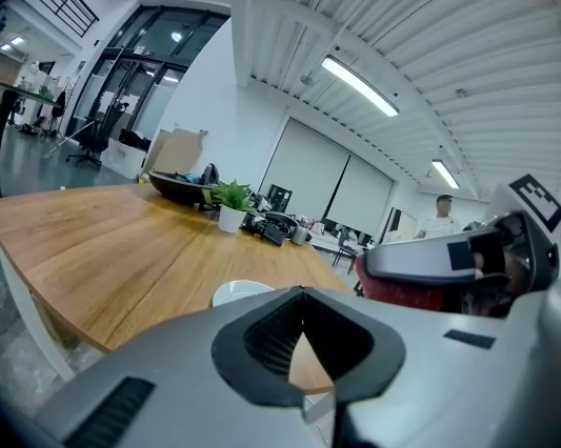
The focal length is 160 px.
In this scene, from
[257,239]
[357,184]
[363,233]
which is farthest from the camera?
[363,233]

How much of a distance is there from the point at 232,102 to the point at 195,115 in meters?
0.745

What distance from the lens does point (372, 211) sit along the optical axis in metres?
3.837

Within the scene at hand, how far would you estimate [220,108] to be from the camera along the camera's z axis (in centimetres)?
253.2

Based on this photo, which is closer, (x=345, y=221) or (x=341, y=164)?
(x=341, y=164)

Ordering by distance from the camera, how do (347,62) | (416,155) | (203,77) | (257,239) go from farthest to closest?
1. (416,155)
2. (203,77)
3. (347,62)
4. (257,239)

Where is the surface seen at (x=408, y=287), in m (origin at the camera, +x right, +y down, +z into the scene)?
(0.084, 0.046, 0.084)

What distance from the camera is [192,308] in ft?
0.752

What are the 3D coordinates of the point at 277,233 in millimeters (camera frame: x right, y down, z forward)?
(-15, 45, 713)

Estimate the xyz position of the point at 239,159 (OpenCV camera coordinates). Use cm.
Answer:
(-81.5, -123.4, 290.9)

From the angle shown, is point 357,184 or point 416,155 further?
point 357,184

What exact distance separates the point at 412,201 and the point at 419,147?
7.534 ft

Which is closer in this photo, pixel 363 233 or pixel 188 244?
pixel 188 244

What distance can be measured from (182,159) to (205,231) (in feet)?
9.277

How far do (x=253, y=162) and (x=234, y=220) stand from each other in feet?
8.827

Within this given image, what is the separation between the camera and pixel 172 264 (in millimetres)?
304

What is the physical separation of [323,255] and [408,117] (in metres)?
3.175

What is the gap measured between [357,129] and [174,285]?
3.784m

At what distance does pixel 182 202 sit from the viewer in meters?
0.699

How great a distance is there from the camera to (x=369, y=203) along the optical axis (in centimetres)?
375.1

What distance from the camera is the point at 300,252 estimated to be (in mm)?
693

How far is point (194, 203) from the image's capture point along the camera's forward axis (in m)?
0.735

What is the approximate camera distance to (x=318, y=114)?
2798 millimetres
